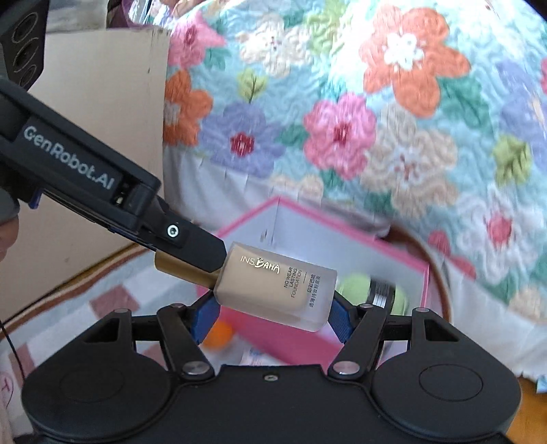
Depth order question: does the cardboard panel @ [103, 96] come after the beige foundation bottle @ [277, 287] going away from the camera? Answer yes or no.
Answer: Yes
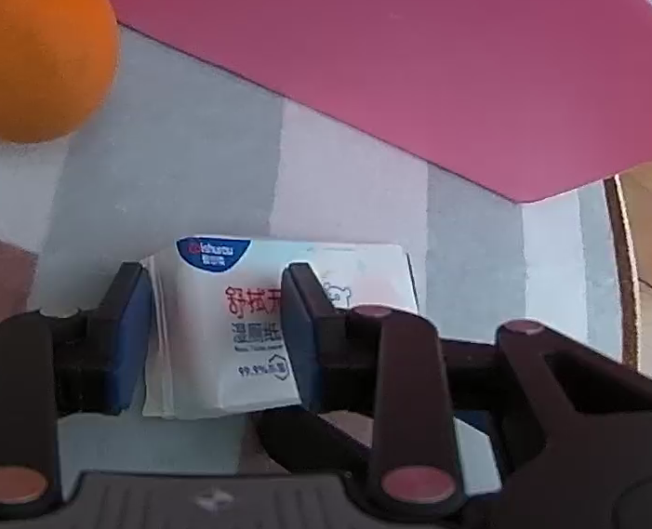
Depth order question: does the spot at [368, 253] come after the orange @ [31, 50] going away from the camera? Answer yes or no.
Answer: Yes
